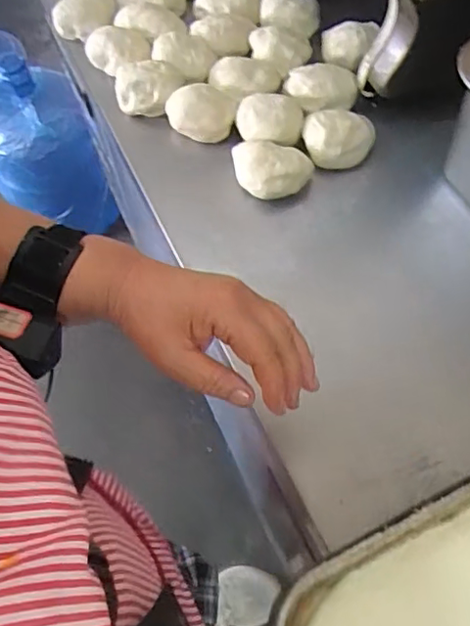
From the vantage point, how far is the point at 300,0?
699 mm

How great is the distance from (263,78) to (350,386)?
369mm

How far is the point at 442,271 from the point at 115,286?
1.216 feet

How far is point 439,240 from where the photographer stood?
0.607m

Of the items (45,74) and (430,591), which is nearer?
(430,591)

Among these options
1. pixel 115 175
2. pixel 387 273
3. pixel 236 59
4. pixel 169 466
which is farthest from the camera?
pixel 169 466

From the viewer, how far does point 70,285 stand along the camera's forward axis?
364mm

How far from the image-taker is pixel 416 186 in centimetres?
62.8

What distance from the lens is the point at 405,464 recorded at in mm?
507

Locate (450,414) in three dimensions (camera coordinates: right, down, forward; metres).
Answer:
(0.193, 0.090, 0.528)

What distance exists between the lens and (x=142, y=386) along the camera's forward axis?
53.08 inches

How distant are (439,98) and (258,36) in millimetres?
225

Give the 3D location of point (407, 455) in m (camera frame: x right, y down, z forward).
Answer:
(0.149, 0.121, 0.512)

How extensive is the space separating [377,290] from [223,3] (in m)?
0.413

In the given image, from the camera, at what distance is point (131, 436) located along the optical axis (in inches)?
53.04

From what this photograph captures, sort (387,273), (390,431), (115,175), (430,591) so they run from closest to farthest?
(430,591), (390,431), (387,273), (115,175)

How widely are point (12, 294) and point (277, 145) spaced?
0.354m

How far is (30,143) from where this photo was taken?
1.177 meters

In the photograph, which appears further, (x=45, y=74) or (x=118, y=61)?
(x=45, y=74)

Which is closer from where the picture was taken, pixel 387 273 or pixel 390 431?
pixel 390 431

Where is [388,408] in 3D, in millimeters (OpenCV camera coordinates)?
(140, 86, 541)

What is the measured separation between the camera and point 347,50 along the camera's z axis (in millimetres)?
668

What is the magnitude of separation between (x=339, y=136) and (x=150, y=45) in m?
0.258
